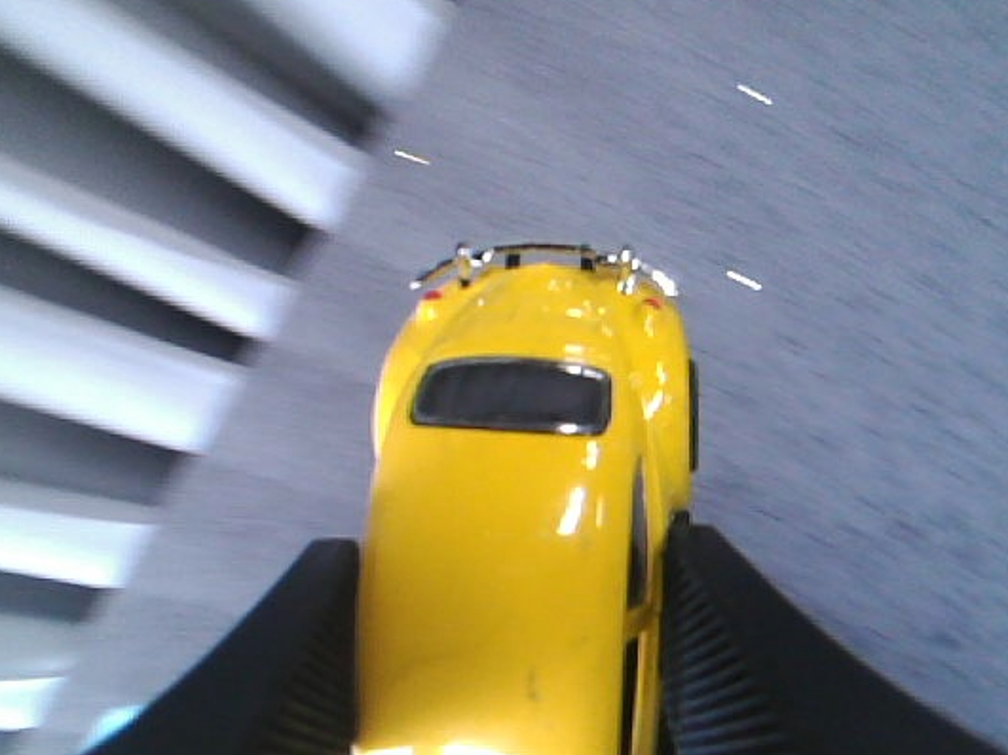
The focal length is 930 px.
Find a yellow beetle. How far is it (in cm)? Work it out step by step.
Position in the image: (532, 433)
Edges: (365, 544), (661, 555)
Size in the image = √((661 - 365)² + (555 - 544)²) = 296 px
Real size ≈ 3.5 cm
Depth = focal length · real size / size in the image = 930 · 3.5 / 296 = 11.0 cm
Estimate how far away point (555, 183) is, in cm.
42.0
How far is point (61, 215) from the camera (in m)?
0.430
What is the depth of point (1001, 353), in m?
0.288
